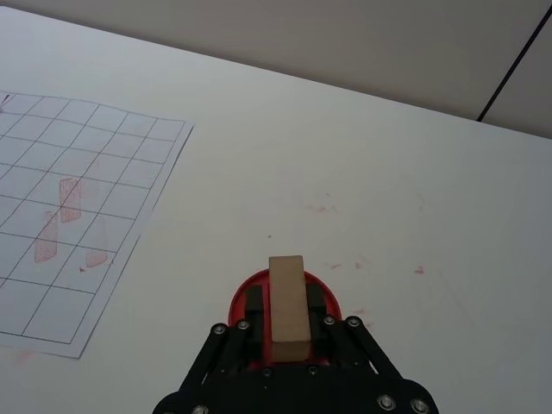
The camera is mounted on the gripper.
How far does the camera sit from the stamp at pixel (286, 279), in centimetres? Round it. Roughly 16 centimetres
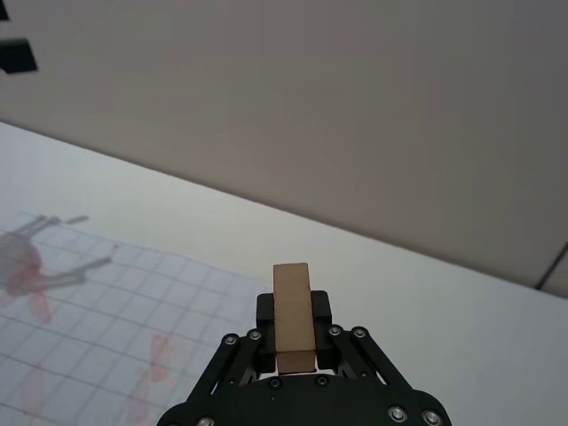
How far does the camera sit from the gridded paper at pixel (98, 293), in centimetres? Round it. Roughly 33 centimetres
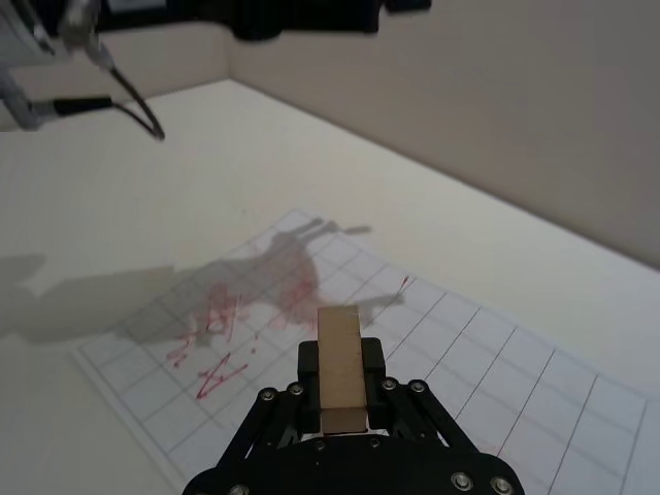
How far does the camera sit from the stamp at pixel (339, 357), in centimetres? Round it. Roughly 16 centimetres
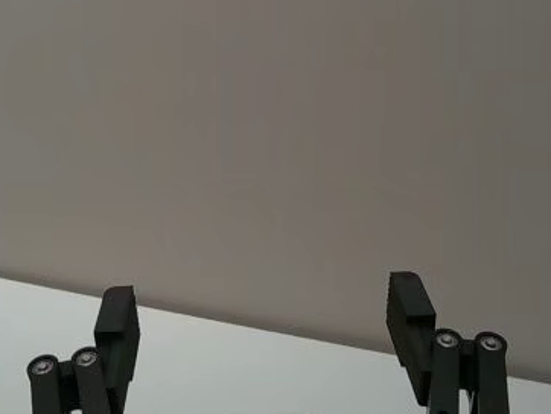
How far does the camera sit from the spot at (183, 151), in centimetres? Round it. Roughly 42 centimetres
